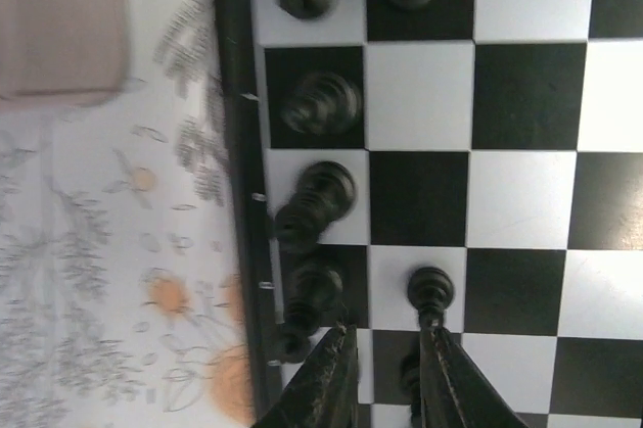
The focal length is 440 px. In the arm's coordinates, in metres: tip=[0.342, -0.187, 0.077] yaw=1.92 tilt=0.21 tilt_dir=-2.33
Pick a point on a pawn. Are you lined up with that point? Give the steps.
Pawn: at (431, 288)
Where the gripper would land: (402, 256)
Gap right in the picture ≈ 0.010 m
Gap up in the picture ≈ -0.009 m
Picture right, in the arm's axes = (cos(yaw), sin(yaw)) = (cos(1.92), sin(1.92)) = (-0.342, 0.940)
Picture up, in the arm's axes = (-sin(yaw), cos(yaw)) = (-0.940, -0.342)
Move = gap right × picture right + gap up × picture up = 0.010 × (-0.342, 0.940) + (-0.009) × (-0.940, -0.342) = (0.005, 0.012) m
New position = tip + move = (0.342, -0.187) + (0.005, 0.012) = (0.347, -0.175) m
Distance to move = √(0.005² + 0.012²) = 0.013 m
Lined up (within 0.02 m)? 0.013 < 0.02, so yes
